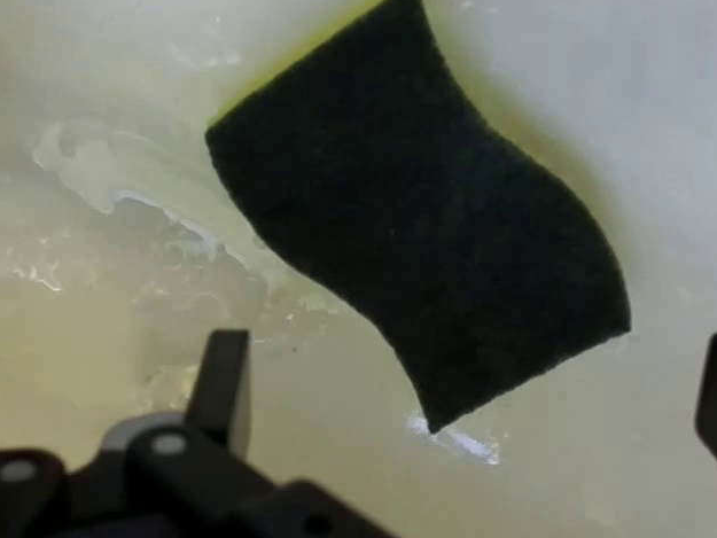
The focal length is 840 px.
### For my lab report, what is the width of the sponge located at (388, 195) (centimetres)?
My estimate is 6.5 cm.

